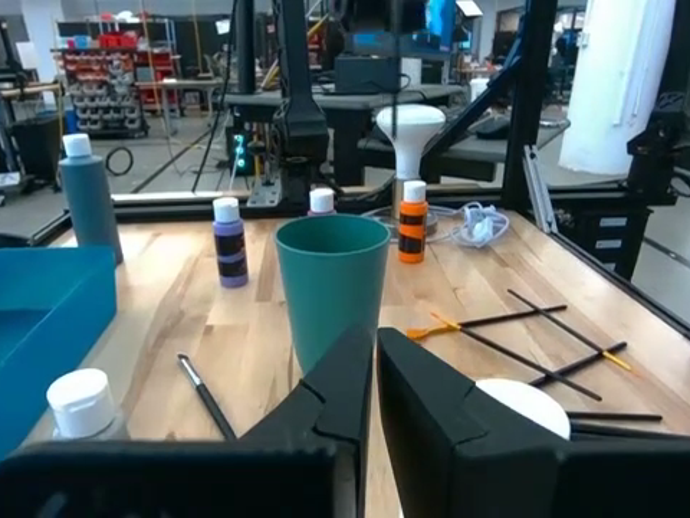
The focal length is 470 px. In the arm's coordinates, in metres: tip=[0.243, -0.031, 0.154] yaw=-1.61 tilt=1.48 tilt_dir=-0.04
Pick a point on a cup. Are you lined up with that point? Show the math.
Cup: pixel (324, 289)
Going straight down, the gripper lands: below the picture
Offset right in the picture ≈ -0.016 m
Offset up in the picture ≈ 0.194 m
Picture right, in the arm's axes = (cos(yaw), sin(yaw)) = (cos(-1.61), sin(-1.61)) = (-0.039, -0.999)
Picture up, in the arm's axes = (-sin(yaw), cos(yaw)) = (0.999, -0.039)
Move = offset right × picture right + offset up × picture up = -0.016 × (-0.039, -0.999) + 0.194 × (0.999, -0.039) = (0.194, 0.008) m
Target = tip + move = (0.243, -0.031) + (0.194, 0.008) = (0.437, -0.023) m
Distance to move = √(0.194² + 0.008²) = 0.194 m
Lined up (within 0.02 m)? 0.194 ≥ 0.02, so no
